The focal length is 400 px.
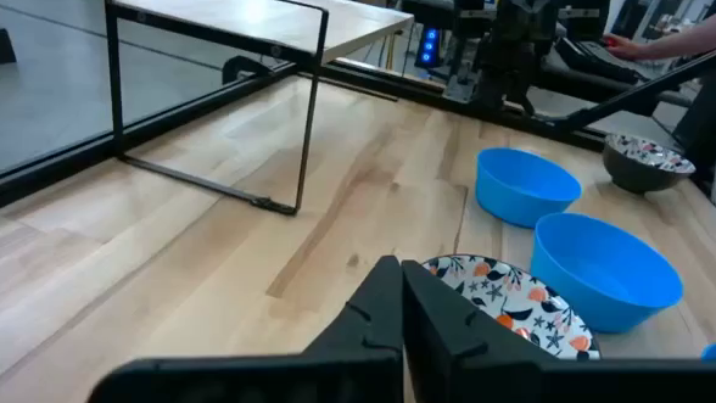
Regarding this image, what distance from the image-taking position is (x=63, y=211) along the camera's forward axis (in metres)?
0.346

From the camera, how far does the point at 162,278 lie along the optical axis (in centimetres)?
30.3

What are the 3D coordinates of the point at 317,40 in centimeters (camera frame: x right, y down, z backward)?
(-3.7, -14.6, -36.0)

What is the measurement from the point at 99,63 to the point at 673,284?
3.165 m

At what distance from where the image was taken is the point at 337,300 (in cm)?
31.2

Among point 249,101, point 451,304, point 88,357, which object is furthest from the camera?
point 249,101

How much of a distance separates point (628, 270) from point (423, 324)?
393 mm

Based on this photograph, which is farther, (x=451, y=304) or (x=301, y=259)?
(x=301, y=259)

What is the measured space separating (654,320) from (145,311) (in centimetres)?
42.9

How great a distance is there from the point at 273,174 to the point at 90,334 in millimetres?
242

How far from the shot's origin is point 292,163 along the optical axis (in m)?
0.480

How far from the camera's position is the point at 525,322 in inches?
11.27

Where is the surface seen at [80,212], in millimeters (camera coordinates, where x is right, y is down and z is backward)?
(-242, 10, -348)

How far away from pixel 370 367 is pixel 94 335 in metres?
0.288

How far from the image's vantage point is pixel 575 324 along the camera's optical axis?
271 millimetres

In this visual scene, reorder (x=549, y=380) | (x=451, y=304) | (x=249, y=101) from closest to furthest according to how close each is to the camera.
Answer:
(x=549, y=380), (x=451, y=304), (x=249, y=101)

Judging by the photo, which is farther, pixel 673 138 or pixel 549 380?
pixel 673 138

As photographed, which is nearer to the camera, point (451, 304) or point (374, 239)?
point (451, 304)

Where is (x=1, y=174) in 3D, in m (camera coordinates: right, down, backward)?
(-0.313, -0.023, -0.352)

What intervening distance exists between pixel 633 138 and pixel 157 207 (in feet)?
2.270

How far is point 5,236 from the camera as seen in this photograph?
313 mm

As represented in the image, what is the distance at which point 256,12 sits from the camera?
421mm

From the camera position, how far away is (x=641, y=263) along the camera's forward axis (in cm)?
36.6
